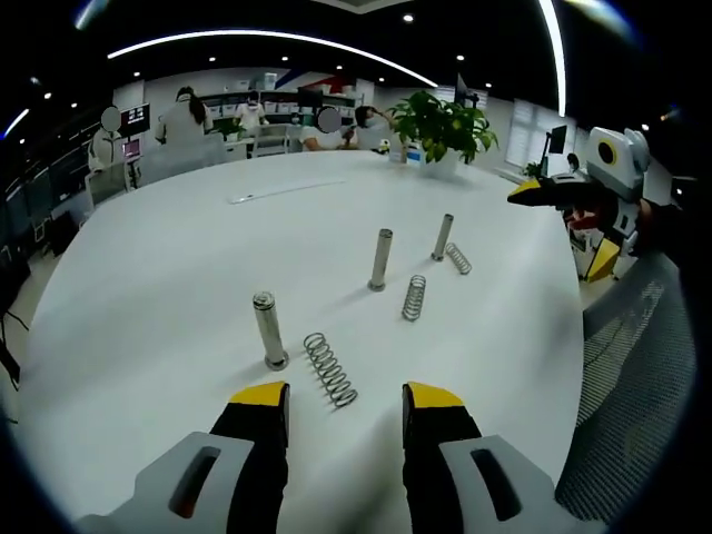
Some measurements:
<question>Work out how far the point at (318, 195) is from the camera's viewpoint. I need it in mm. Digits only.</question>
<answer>457</answer>
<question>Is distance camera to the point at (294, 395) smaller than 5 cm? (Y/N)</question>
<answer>N</answer>
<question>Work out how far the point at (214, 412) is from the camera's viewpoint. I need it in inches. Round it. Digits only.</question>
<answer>4</answer>
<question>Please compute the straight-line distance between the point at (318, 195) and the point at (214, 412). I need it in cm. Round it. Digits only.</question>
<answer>43</answer>
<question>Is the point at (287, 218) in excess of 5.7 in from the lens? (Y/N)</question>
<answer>Y</answer>
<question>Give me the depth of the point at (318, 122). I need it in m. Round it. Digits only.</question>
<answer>1.79</answer>
